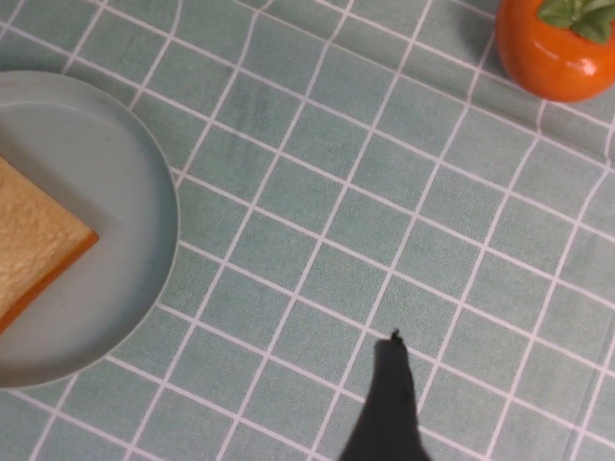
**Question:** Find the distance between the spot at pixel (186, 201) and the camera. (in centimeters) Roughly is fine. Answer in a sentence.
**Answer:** The spot at pixel (186, 201) sits about 37 centimetres away.

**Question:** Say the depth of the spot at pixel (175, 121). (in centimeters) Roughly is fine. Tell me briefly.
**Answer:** About 38 centimetres.

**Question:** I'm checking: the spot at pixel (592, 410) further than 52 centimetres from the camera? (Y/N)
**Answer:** N

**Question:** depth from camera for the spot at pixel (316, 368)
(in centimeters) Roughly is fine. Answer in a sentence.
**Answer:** It's about 35 centimetres away.

